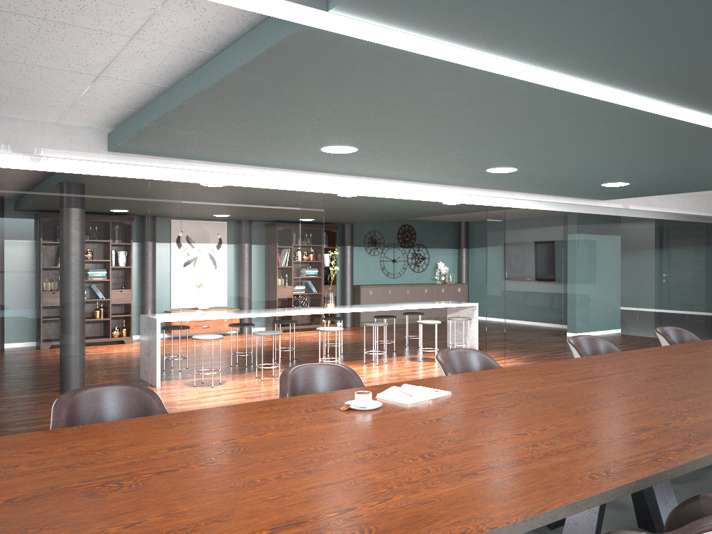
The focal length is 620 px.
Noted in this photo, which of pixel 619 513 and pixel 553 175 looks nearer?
pixel 619 513

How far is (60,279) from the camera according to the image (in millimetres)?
4201

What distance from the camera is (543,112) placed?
3143mm

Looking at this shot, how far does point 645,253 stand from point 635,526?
6.01 metres

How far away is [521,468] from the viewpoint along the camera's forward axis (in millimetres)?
1674

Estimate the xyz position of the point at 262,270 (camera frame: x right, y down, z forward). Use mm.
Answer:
(-767, 26, 5055)

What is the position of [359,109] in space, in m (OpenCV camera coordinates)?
(0.02, -0.79, 3.08)

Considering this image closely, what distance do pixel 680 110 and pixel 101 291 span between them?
12.3ft

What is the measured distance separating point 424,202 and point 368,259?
5.14 m

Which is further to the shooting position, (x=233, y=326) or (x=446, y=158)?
(x=233, y=326)

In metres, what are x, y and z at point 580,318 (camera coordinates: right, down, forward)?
(2.72, 0.62, 7.45)

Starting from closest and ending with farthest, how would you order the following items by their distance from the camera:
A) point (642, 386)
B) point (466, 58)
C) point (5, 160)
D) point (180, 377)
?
point (466, 58), point (642, 386), point (5, 160), point (180, 377)

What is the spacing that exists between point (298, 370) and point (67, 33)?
1777 mm

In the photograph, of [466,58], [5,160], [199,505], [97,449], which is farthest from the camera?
[5,160]

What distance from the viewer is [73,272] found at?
4.25 m

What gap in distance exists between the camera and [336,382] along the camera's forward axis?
3.06m

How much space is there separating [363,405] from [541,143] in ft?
7.76

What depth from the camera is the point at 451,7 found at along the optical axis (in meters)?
1.85

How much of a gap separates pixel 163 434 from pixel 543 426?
127 cm

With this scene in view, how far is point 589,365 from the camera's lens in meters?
3.39

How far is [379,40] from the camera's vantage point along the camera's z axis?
2.09m

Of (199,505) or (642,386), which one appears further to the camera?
(642,386)

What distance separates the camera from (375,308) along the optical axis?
25.6ft
